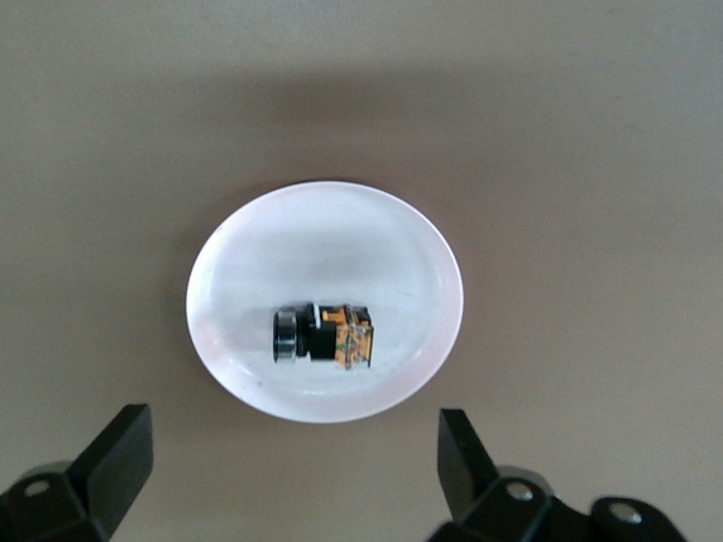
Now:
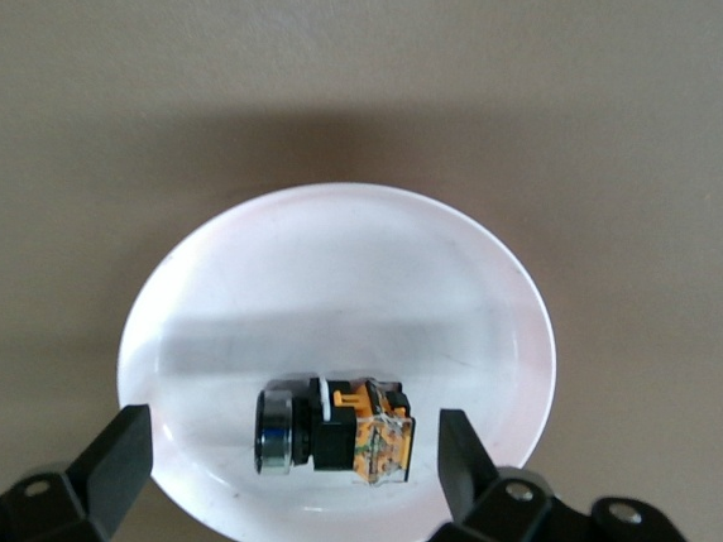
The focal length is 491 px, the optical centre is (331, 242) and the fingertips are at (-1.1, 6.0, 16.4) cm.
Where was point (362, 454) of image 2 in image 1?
[340, 349]
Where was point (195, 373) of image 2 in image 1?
[232, 301]
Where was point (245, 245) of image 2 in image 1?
[264, 219]
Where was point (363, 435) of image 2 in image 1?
[341, 337]
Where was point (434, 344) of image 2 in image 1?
[388, 282]
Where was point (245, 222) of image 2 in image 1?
[264, 205]
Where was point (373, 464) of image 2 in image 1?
[348, 356]
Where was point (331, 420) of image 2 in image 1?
[321, 328]
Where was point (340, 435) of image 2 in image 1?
[326, 337]
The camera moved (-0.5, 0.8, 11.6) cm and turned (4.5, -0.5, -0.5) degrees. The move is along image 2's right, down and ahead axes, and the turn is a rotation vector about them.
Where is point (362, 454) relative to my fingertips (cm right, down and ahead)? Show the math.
In image 1: (340, 349)
Lens distortion: small
Corrected for the turn = (340, 349) rotated by (-4.5, 0.5, 0.5) degrees = (343, 390)
Shift in y = 390 − 454 = -64 px
Pixels from centre = 390 − 242 = 148 px
Depth = (focal length × move down − pixels from centre × move ahead) ÷ shift = (491 × 0.8 − 148 × 11.6) ÷ (-64) = (392.8 − 1716.8) ÷ (-64) = -1324 ÷ (-64) = 20.7 cm
Right of the camera = (x − centre x) × depth ÷ focal length = (362 − 331) × 20.7 ÷ 491 = 1.3 cm
Down from the camera = (y − centre y) × depth ÷ focal length = (454 − 242) × 20.7 ÷ 491 = 8.9 cm
From the fingertips = (right, down, depth) − fingertips = (1.3, 8.9, 20.7) − (-1.1, 6.0, 16.4) = (2.4, 2.9, 4.3) cm
If I closed now, would that point be between the fingertips? no
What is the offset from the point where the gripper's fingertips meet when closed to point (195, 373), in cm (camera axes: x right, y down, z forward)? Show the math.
In image 1: (232, 301)
Lens distortion: small
Corrected for the turn = (232, 301) rotated by (-4.5, 0.5, 0.5) degrees = (235, 340)
Shift in x = 235 − 195 = 40 px
Pixels from centre = 235 − 331 = -96 px
Depth = (focal length × move right − pixels from centre × move ahead) ÷ shift = (491 × (-0.5) − (-96) × 11.6) ÷ 40 = (-245.5 − (-1113.6)) ÷ 40 = 868.1 ÷ 40 = 21.7 cm
Right of the camera = (x − centre x) × depth ÷ focal length = (195 − 331) × 21.7 ÷ 491 = -6.0 cm
Down from the camera = (y − centre y) × depth ÷ focal length = (373 − 242) × 21.7 ÷ 491 = 5.8 cm
From the fingertips = (right, down, depth) − fingertips = (-6.0, 5.8, 21.7) − (-1.1, 6.0, 16.4) = (-4.9, -0.2, 5.3) cm
If I closed now, would that point be between the fingertips? no
